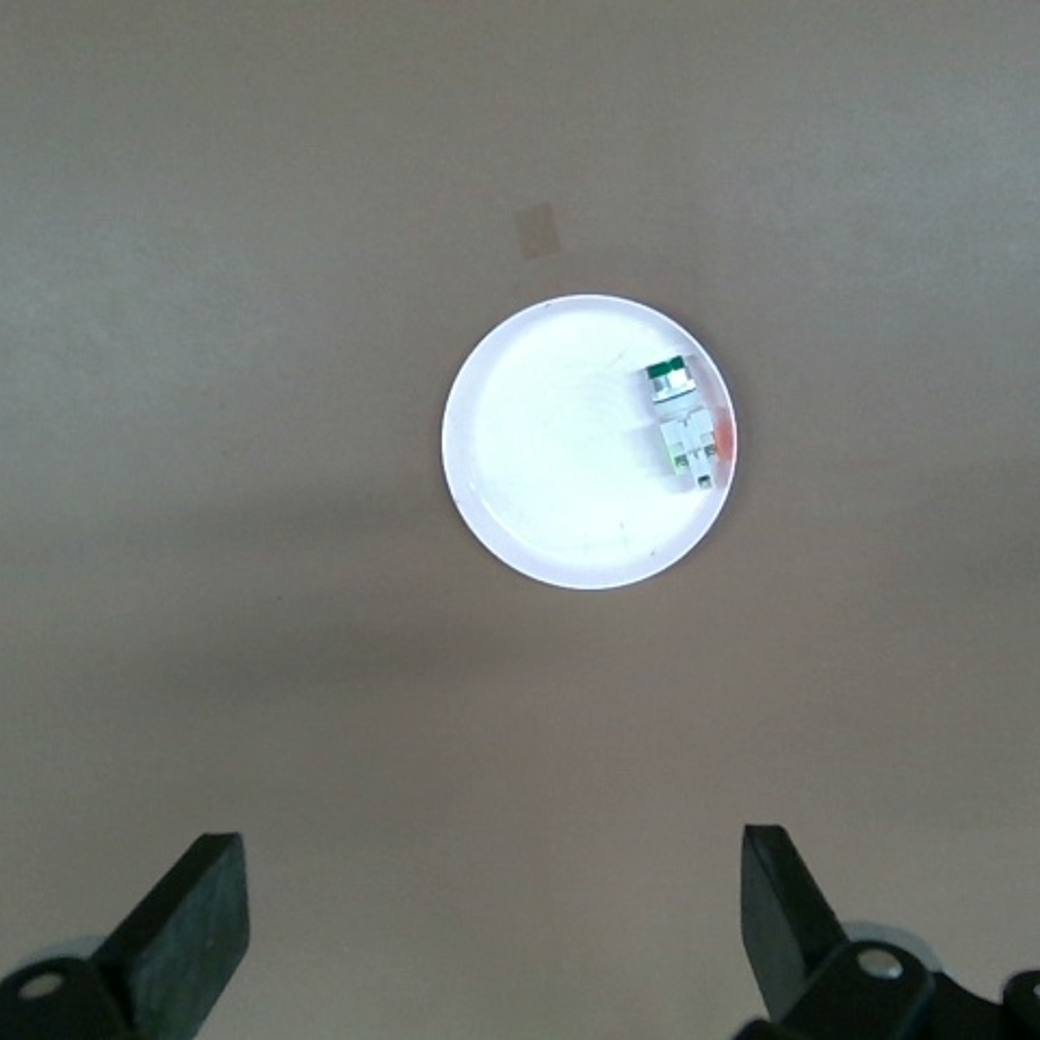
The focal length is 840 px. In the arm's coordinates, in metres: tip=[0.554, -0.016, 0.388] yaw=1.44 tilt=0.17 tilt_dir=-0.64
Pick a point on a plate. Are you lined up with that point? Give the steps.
Plate: pixel (562, 477)
Where the gripper would land: (585, 486)
Gap right in the picture ≈ -0.015 m
Gap up in the picture ≈ 0.006 m
Picture right, in the arm's axes = (cos(yaw), sin(yaw)) = (cos(1.44), sin(1.44)) = (0.130, 0.991)
Picture up, in the arm's axes = (-sin(yaw), cos(yaw)) = (-0.991, 0.130)
Move = gap right · picture right + gap up · picture up = -0.015 · (0.130, 0.991) + 0.006 · (-0.991, 0.130) = (-0.008, -0.014) m
Goal = tip + move = (0.554, -0.016) + (-0.008, -0.014) = (0.546, -0.030) m
Distance to move = √((-0.008)² + (-0.014)²) = 0.016 m
Lined up (within 0.02 m)? 0.016 < 0.02, so yes
